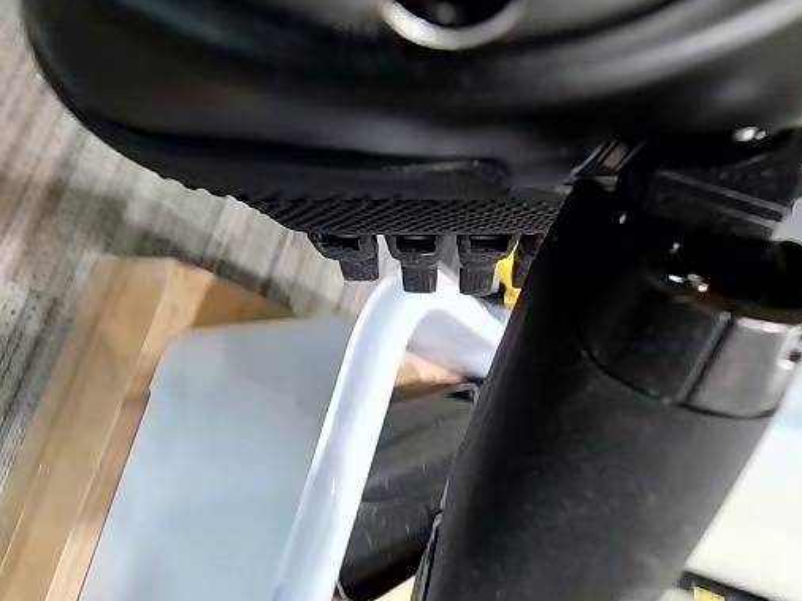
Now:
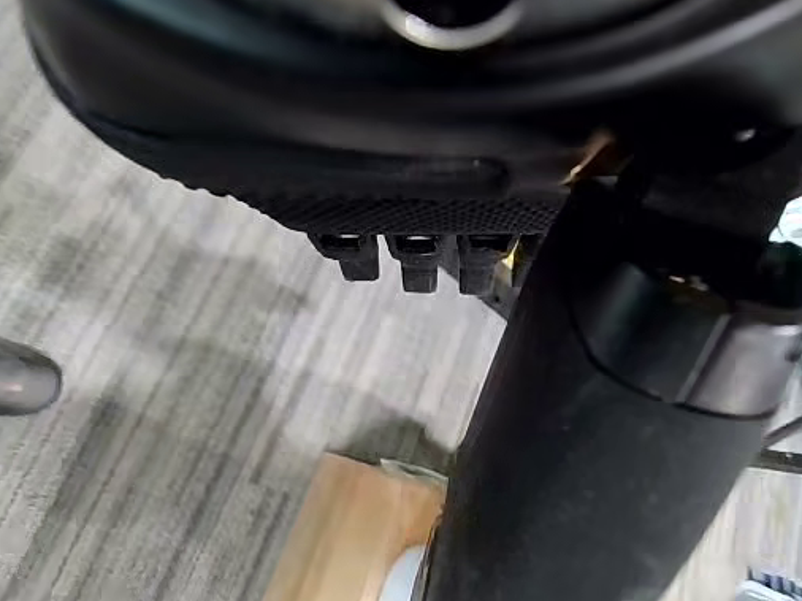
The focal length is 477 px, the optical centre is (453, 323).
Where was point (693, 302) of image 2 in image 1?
on the gripper
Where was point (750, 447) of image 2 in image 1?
on the gripper
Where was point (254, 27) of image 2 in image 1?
on the gripper
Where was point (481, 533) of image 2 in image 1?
on the gripper
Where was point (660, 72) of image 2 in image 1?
on the gripper
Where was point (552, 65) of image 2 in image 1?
on the gripper
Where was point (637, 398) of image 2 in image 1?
on the gripper
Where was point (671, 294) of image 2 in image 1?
on the gripper
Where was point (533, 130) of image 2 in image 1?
on the gripper
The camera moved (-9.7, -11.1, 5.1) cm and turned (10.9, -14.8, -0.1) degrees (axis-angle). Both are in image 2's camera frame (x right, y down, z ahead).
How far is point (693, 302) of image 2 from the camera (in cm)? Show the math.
In image 1: it moves with the camera, so can't triangulate
Depth by eye ≈ 5.8 cm
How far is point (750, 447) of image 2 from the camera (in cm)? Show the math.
In image 1: it moves with the camera, so can't triangulate
Depth by eye ≈ 6.9 cm
